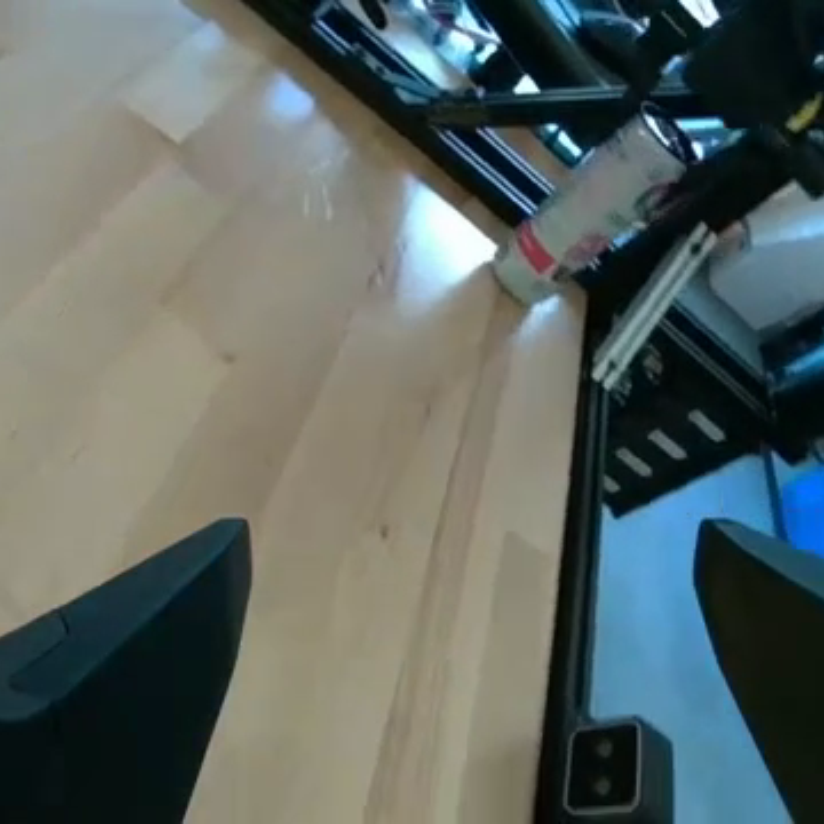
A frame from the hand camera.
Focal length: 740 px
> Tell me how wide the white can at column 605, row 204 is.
roughly 5.4 cm
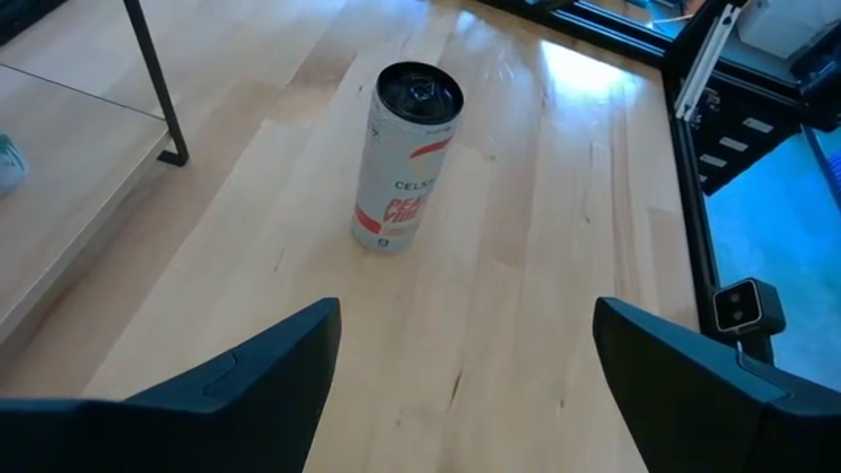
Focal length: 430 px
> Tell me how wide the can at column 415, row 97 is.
roughly 5.3 cm
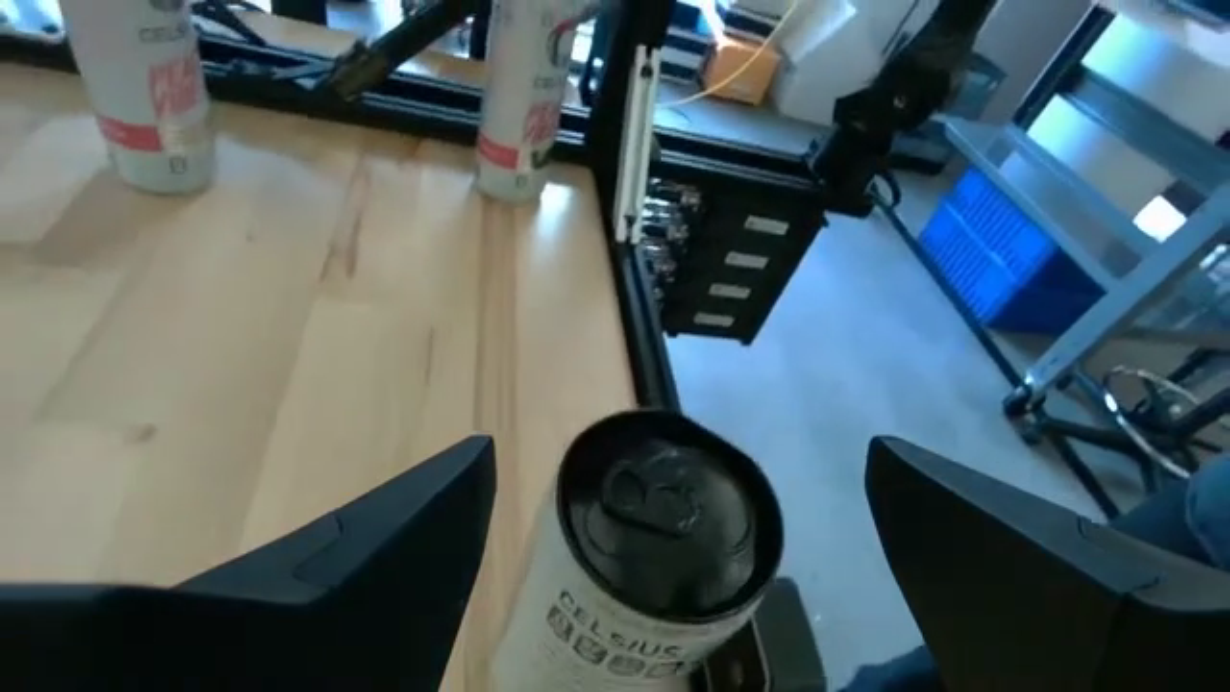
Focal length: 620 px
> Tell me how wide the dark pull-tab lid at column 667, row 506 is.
roughly 5.1 cm
